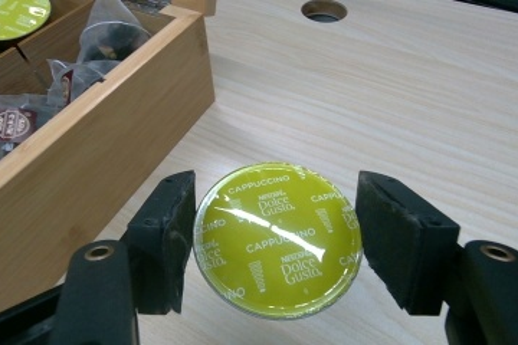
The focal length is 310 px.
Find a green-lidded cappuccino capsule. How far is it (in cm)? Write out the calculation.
Position in the image: (276, 235)
Edge pixels: (194, 240), (360, 240)
Size in the image = 360 - 194 = 166 px
Actual size ≈ 4.3 cm
Depth = focal length * actual size / size in the image = 310 * 4.3 / 166 = 8.0 cm
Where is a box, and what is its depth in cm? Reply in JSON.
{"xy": [38, 206], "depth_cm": 14.6}
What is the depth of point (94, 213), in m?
0.183
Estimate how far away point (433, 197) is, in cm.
20.2
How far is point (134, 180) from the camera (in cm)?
20.4
